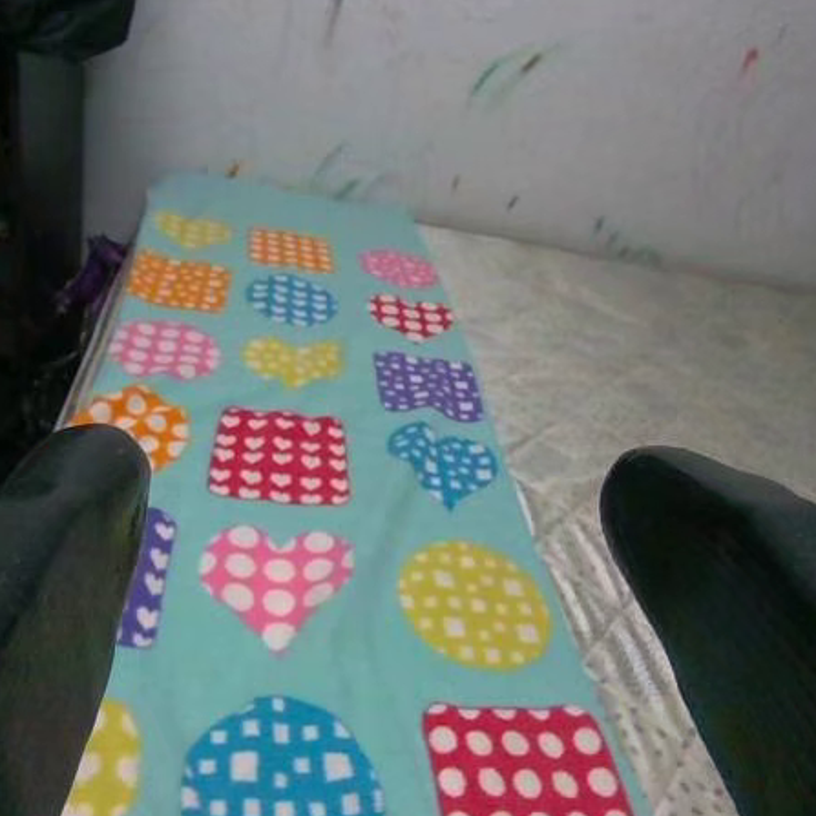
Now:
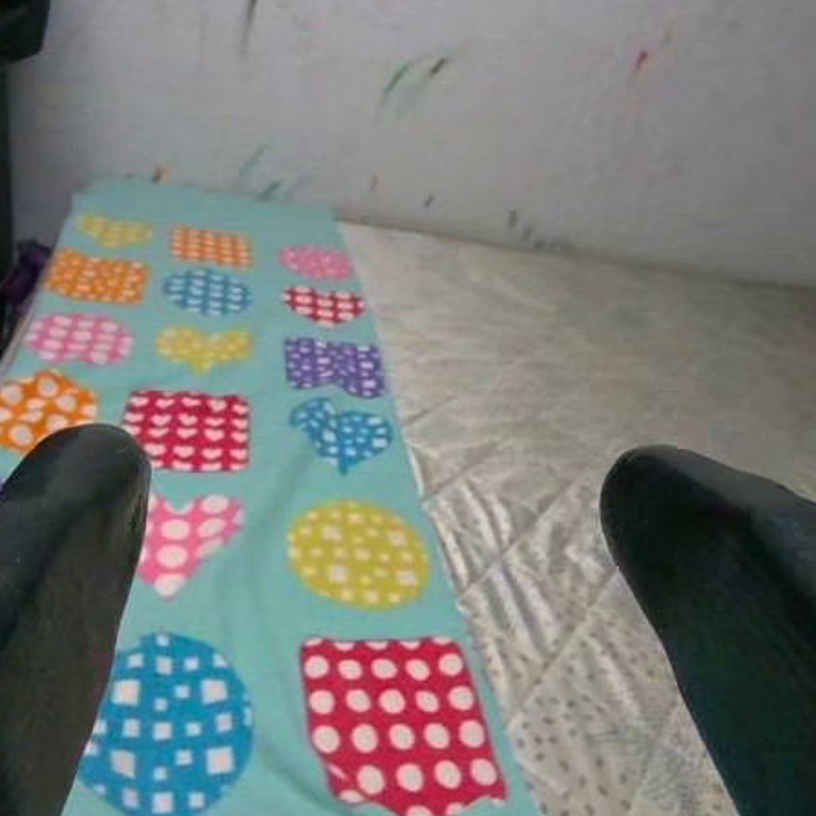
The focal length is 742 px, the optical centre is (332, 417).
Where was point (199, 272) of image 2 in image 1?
[281, 278]
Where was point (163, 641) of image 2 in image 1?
[279, 705]
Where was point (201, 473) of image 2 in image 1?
[301, 506]
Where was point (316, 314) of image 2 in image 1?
[404, 327]
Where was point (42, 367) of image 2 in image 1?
[130, 382]
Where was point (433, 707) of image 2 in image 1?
[572, 792]
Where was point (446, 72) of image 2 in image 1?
[539, 68]
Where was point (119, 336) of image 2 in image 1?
[205, 348]
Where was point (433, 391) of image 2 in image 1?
[532, 416]
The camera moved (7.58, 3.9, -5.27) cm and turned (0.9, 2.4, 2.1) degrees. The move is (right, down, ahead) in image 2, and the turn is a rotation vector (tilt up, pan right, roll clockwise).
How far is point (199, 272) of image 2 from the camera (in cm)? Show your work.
In image 1: (281, 278)
Lens distortion: small
Corrected for the turn = (281, 278) rotated by (-0.9, -2.4, -2.1) degrees = (245, 292)
Disparity in x = 245 - 199 = 46 px
Pixels from centre = 245 - 332 = -87 px
Depth = (focal length * move right - pixels from centre * move ahead) / disparity = (742 * 7.58 - (-87) * (-5.27)) / 46 = (5624.36 - 458.49) / 46 = 5165.87 / 46 = 112.3 cm
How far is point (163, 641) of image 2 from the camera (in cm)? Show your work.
In image 1: (279, 705)
Lens distortion: small
Corrected for the turn = (279, 705) rotated by (-0.9, -2.4, -2.1) degrees = (258, 722)
Disparity in x = 258 - 163 = 95 px
Pixels from centre = 258 - 332 = -74 px
Depth = (focal length * move right - pixels from centre * move ahead) / disparity = (742 * 7.58 - (-74) * (-5.27)) / 95 = (5624.36 - 389.98) / 95 = 5234.38 / 95 = 55.1 cm
